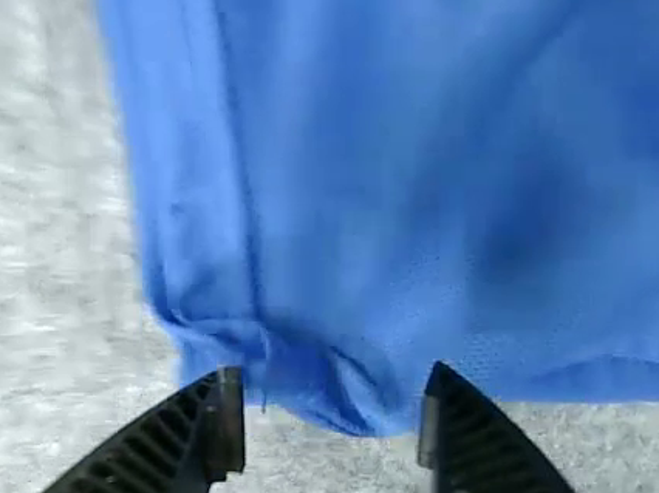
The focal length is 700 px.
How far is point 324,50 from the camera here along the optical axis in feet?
0.426

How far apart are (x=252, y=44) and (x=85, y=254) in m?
0.060

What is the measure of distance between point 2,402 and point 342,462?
88 mm

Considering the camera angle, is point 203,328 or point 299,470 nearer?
point 203,328

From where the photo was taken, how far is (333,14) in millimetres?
129

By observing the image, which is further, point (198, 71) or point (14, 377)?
point (14, 377)

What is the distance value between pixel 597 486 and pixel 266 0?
157 mm

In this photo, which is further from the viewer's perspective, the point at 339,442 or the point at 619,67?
the point at 339,442

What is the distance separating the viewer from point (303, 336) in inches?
6.04

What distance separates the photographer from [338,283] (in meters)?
0.150

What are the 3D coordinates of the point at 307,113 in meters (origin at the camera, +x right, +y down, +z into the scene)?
(-0.004, -0.025, 0.134)

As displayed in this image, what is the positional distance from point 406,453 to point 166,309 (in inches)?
3.08

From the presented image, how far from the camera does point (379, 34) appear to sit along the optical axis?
130 millimetres

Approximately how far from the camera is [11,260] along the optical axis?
0.150 metres

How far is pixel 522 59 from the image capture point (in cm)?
13.6

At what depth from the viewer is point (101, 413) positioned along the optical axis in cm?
17.1

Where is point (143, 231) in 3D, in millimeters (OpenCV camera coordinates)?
(-39, -3, 146)

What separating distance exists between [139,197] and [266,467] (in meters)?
0.084

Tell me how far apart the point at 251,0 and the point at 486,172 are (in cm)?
5.6

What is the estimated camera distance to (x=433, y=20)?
13.1 cm

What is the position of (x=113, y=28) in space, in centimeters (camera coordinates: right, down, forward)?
(-4.0, -4.0, 12.9)
